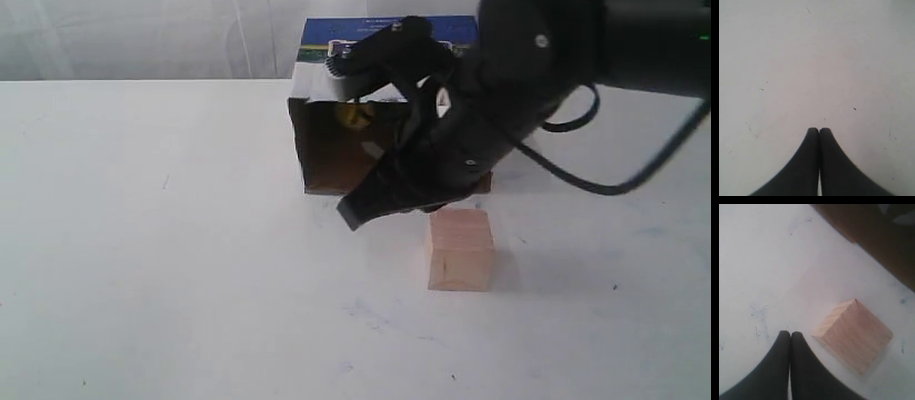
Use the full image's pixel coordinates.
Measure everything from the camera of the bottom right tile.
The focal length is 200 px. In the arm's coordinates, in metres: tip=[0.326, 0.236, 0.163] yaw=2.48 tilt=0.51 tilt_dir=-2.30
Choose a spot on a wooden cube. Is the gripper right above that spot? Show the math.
Wooden cube: pixel (852, 335)
Going straight down, the gripper lands at: (783, 334)
Gap right in the image ≈ 0.073 m
Gap up in the image ≈ 0.004 m
Image right, in the arm's axes = (cos(yaw), sin(yaw)) = (cos(2.48), sin(2.48)) = (-0.789, 0.614)
Image up, in the arm's axes = (-sin(yaw), cos(yaw)) = (-0.614, -0.789)
Move = gap right × image right + gap up × image up = 0.073 × (-0.789, 0.614) + 0.004 × (-0.614, -0.789) = (-0.060, 0.042) m
New position = tip + move = (0.326, 0.236) + (-0.060, 0.042) = (0.266, 0.278) m
Distance to move = √((-0.060)² + 0.042²) = 0.073 m
Lined up (within 0.02 m)? 0.073 ≥ 0.02, so no
